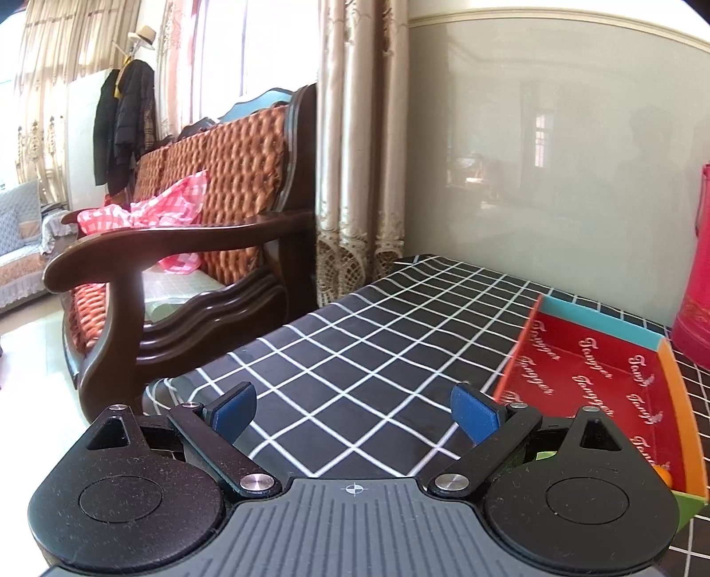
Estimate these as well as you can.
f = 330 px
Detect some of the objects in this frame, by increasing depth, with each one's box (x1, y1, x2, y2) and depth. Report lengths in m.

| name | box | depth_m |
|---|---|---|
| beige curtain | [316, 0, 409, 305] | 0.501 |
| brown wooden sofa | [44, 85, 316, 421] | 0.602 |
| pink checkered cloth | [77, 170, 209, 274] | 0.925 |
| black jacket | [114, 60, 155, 165] | 1.402 |
| black jacket | [93, 69, 119, 186] | 1.496 |

